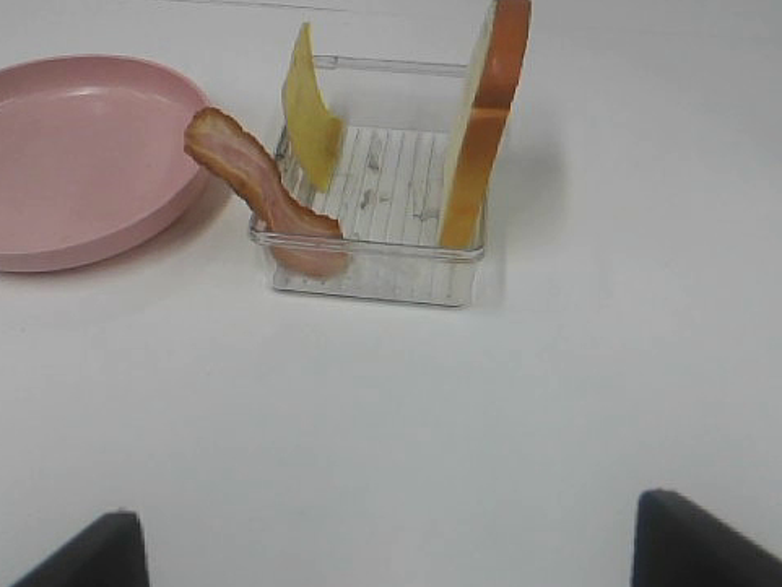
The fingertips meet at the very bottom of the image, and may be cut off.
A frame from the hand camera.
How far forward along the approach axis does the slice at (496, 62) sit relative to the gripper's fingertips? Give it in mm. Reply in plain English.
Projected onto the approach axis, the distance from the fingertips to the slice at (496, 62) comes to 349 mm.

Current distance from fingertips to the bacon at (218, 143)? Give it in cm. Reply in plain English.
Measured at the fingertips, my distance to the bacon at (218, 143) is 36.6 cm.

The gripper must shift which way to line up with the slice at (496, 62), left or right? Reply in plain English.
To center on the slice at (496, 62), the arm must translate right.

